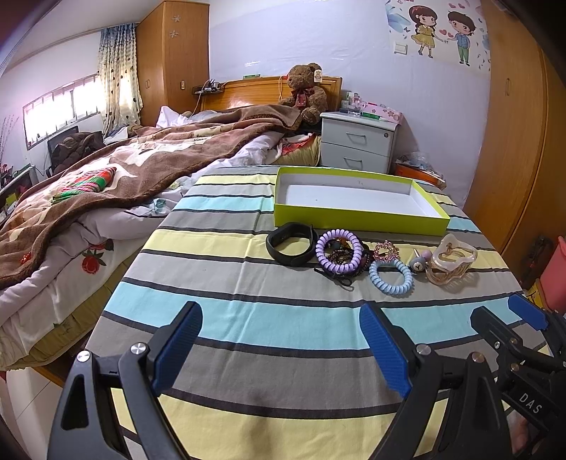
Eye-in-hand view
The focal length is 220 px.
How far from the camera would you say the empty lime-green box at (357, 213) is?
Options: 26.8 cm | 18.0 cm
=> 26.8 cm
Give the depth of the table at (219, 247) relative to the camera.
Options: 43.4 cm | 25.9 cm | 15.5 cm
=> 25.9 cm
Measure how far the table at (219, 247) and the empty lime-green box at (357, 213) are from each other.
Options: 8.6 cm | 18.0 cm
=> 18.0 cm
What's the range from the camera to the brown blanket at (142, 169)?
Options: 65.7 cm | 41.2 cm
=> 65.7 cm
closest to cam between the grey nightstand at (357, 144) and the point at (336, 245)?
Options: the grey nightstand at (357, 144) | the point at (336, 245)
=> the point at (336, 245)
